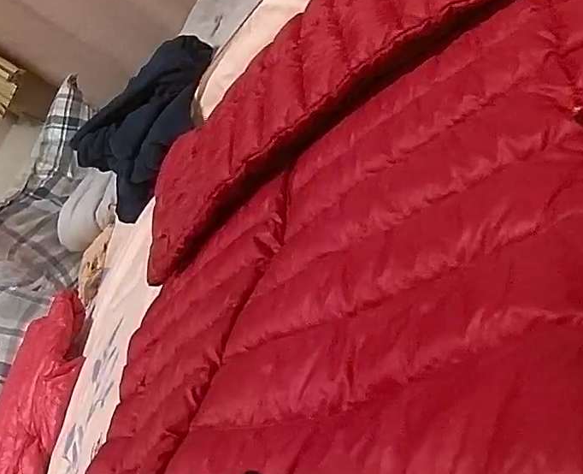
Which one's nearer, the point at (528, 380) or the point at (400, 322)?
point at (528, 380)
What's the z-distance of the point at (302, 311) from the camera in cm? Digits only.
18.8
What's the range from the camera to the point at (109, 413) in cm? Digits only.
50.0
